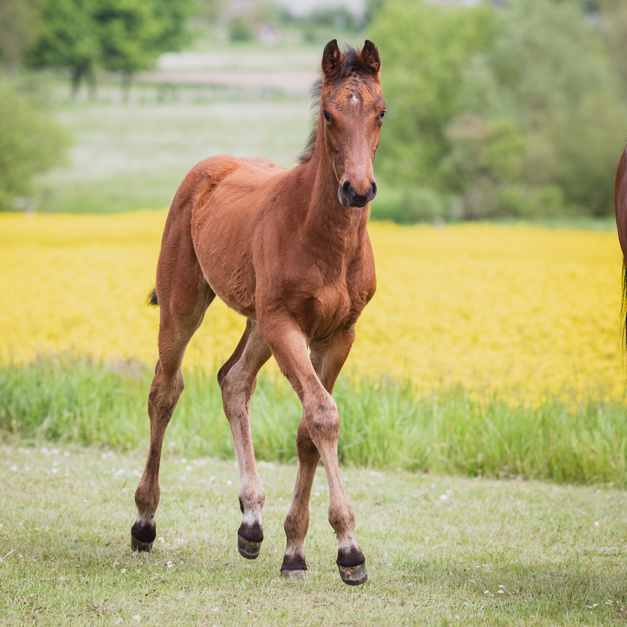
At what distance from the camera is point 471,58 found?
42000 mm

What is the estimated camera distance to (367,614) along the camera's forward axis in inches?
141

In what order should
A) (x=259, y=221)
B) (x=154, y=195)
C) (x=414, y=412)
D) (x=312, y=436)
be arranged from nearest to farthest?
(x=312, y=436)
(x=259, y=221)
(x=414, y=412)
(x=154, y=195)

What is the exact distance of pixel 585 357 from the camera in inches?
364

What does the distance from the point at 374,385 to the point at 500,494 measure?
193 centimetres

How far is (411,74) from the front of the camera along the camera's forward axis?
4334cm

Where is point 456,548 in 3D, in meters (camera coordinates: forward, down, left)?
(4.87, 1.52, -0.93)

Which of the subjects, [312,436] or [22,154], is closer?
[312,436]

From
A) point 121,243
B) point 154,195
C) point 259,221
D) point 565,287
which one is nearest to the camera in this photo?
point 259,221

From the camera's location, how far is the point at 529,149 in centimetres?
3791

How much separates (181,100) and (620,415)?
37902 mm

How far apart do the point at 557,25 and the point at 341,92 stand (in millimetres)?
44185

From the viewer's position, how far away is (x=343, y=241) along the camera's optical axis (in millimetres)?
3758

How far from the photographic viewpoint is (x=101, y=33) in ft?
124

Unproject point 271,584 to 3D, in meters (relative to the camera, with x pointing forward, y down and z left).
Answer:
(4.01, 1.45, 0.22)

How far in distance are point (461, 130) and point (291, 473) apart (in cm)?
3377

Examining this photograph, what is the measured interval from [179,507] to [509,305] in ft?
24.4

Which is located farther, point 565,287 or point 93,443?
point 565,287

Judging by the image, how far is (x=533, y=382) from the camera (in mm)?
8305

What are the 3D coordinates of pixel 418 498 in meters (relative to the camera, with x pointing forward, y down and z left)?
(6.01, 1.48, -0.84)

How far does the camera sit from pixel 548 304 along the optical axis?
38.4 feet

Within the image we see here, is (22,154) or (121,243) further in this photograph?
(22,154)

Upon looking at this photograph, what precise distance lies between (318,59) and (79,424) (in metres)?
4.84
